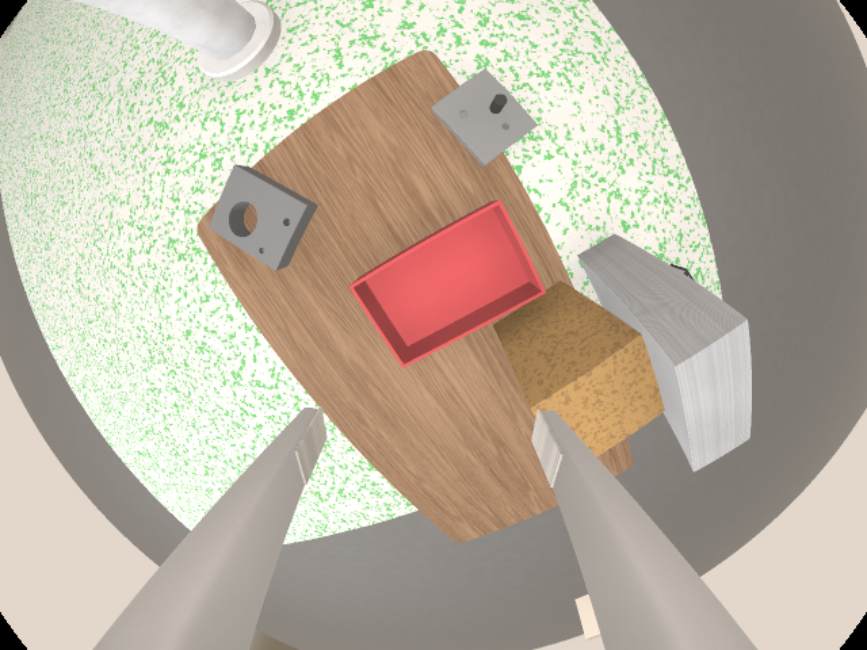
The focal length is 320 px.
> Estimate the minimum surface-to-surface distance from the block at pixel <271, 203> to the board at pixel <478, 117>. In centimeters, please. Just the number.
12
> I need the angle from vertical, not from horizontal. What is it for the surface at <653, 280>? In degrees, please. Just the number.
0
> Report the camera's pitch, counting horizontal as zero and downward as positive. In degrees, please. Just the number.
70
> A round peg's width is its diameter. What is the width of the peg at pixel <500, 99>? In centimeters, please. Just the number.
1
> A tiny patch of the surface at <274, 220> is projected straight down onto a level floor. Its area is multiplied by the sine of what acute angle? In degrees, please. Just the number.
90
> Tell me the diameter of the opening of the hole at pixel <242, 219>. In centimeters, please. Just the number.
3
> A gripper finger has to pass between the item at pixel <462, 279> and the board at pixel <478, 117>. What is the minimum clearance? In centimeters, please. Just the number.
3
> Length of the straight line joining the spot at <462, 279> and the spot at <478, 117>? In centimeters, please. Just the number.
14
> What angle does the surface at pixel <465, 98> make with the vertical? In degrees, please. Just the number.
90
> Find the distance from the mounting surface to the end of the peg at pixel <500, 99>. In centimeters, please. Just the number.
2
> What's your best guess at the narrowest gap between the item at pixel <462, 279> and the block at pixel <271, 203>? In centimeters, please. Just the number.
6
